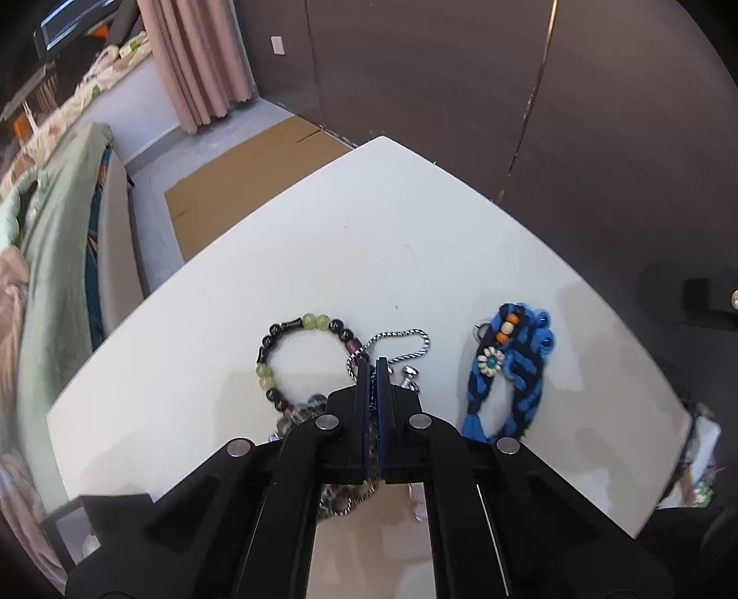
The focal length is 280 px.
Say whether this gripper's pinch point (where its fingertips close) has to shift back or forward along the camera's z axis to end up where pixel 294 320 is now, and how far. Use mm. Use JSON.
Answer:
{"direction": "forward", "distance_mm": 21}

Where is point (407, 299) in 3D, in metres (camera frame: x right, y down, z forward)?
(0.022, 0.002, 0.157)

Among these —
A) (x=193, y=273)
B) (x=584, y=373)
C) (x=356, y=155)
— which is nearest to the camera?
(x=584, y=373)

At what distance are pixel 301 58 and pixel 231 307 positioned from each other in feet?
3.489

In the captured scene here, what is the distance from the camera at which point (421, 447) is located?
0.233 ft

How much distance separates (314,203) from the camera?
7.61 inches

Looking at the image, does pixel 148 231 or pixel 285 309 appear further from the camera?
pixel 148 231

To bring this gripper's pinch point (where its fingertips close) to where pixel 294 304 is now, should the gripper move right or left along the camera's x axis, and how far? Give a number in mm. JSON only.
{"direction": "left", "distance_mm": 43}

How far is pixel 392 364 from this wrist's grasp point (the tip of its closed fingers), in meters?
0.017

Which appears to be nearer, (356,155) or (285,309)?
(285,309)

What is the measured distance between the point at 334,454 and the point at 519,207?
631mm

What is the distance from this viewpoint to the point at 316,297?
0.161 metres

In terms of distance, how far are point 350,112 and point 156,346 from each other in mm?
906

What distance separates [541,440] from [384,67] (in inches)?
31.18

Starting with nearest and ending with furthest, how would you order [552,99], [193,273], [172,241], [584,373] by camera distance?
[584,373]
[193,273]
[552,99]
[172,241]

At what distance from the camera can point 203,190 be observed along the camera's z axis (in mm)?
890

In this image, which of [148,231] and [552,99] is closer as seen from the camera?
[552,99]

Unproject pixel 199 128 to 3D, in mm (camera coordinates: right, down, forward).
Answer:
(-938, -926, 1165)

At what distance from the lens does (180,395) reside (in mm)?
136

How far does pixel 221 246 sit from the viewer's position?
18.2 centimetres

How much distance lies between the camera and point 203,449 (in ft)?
0.402

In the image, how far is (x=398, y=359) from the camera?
5.62 inches

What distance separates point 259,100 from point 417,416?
1.735 metres

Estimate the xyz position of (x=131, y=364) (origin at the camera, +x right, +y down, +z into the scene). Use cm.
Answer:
(-16.8, 4.9, 14.4)

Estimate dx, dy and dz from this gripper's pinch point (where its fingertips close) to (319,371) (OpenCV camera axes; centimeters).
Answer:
(-2.5, 0.5, 1.2)

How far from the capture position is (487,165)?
1.777 ft

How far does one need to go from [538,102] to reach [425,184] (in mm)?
390
